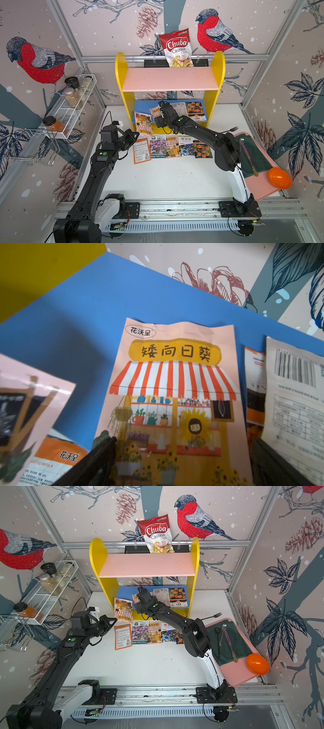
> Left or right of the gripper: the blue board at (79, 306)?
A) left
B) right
A
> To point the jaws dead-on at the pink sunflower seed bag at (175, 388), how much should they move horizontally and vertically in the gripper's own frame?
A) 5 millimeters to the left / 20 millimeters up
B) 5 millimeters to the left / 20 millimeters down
A
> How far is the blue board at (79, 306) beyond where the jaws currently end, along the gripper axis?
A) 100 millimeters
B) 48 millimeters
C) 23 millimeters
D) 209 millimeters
A
